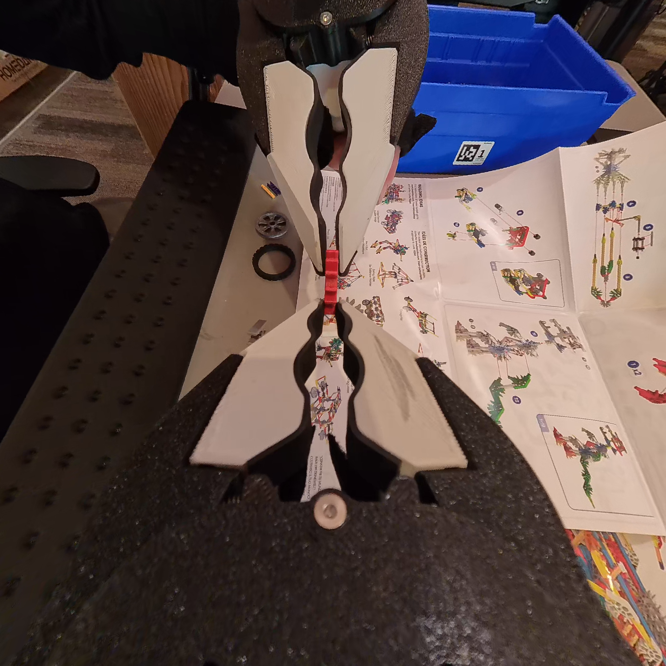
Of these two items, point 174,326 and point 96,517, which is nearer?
point 96,517

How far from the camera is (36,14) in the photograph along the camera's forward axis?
22.9cm

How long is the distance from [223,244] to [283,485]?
0.24m

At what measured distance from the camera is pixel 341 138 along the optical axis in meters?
0.18

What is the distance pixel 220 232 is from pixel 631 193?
0.42 m

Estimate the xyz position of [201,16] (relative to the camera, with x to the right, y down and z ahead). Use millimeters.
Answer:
(-109, -261, 230)

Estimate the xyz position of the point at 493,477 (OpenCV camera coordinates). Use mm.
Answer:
(35, 32, 61)

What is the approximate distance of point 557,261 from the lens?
0.994 feet

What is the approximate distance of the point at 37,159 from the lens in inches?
18.15

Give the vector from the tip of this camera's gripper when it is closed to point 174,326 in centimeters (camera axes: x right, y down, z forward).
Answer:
(-13.5, 0.9, 8.5)

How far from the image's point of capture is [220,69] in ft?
0.88

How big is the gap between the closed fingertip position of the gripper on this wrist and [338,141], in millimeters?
112

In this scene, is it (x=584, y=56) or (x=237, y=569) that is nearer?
(x=237, y=569)

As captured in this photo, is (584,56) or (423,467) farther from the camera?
(584,56)

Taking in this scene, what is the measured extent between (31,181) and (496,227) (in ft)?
2.27

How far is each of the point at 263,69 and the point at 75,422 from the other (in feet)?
0.81

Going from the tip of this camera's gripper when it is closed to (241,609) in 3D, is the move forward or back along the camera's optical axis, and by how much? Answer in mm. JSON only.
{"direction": "back", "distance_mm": 112}

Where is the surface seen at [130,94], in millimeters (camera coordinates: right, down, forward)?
(-445, -523, 614)

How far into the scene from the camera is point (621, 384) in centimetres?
24.4

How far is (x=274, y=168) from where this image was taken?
5.64 inches

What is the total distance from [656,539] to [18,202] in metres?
0.57

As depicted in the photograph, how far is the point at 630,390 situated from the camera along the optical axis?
0.782ft

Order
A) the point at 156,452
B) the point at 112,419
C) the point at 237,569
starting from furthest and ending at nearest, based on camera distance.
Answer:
the point at 112,419 → the point at 156,452 → the point at 237,569

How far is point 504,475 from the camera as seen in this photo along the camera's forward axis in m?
0.06

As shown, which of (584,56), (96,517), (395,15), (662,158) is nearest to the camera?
(395,15)

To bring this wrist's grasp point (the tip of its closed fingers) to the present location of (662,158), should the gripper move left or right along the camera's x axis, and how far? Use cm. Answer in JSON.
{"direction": "right", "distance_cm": 32.4}

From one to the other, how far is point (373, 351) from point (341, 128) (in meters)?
0.15
